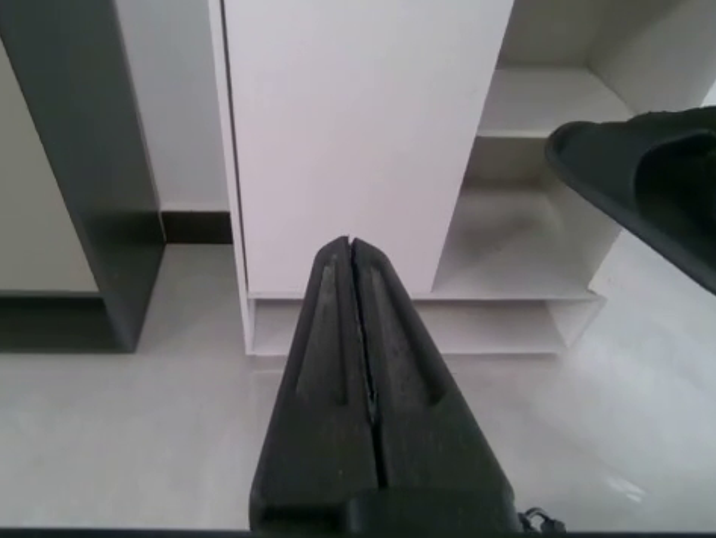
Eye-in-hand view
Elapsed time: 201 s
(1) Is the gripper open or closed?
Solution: Closed
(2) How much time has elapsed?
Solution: 201 s
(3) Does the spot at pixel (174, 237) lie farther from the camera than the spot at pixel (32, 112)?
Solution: Yes.
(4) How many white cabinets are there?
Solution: One
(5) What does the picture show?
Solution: A black gripper points toward a white cabinet with open shelves on its right side, standing on a pale, shiny floor, with a dark object at the right edge.
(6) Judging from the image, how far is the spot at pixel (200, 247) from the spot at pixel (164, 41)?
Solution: Around 37.5 cm, point to point.
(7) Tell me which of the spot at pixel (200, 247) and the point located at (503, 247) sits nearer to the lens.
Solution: That would be the point located at (503, 247).
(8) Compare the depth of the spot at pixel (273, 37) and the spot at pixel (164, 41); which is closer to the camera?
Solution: It looks like the spot at pixel (273, 37) is nearer.
